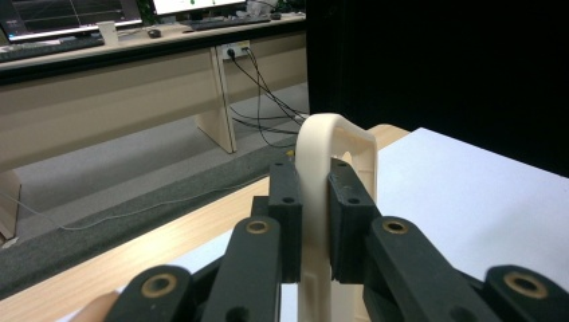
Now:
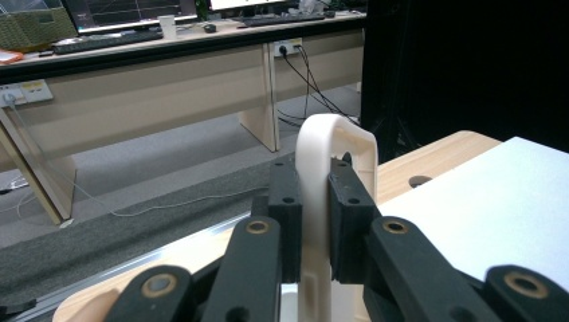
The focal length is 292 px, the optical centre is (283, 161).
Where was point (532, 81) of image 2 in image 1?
[450, 75]
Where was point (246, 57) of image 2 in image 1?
[194, 61]
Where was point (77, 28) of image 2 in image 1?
[7, 36]
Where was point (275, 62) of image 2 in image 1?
[224, 65]
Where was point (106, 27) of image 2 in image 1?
[41, 34]
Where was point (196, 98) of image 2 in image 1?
[145, 104]
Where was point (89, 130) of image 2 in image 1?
[28, 143]
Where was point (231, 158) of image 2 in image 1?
[188, 163]
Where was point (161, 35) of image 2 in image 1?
[102, 42]
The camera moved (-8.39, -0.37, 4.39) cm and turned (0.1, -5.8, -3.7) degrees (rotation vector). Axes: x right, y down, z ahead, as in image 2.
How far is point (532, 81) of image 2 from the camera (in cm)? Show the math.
Match in image 1: (450, 75)
Lens distortion: small
Corrected for the turn = (450, 75) rotated by (-0.1, 5.8, 3.7) degrees = (497, 82)
Shift in x = 497 - 532 = -35 px
Pixels from centre = 497 - 283 = 214 px
Depth = (focal length * move right - pixels from centre * move ahead) / shift = (292 * (-8.39) - 214 * 4.39) / (-35) = (-2449.88 - 939.46) / (-35) = -3389.34 / (-35) = 96.8 cm
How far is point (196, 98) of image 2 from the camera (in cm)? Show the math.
Match in image 1: (145, 104)
Lens distortion: small
Corrected for the turn = (145, 104) rotated by (-0.1, 5.8, 3.7) degrees = (183, 99)
Shift in x = 183 - 196 = -13 px
Pixels from centre = 183 - 283 = -100 px
Depth = (focal length * move right - pixels from centre * move ahead) / shift = (292 * (-8.39) - (-100) * 4.39) / (-13) = (-2449.88 - (-439)) / (-13) = -2010.88 / (-13) = 154.7 cm
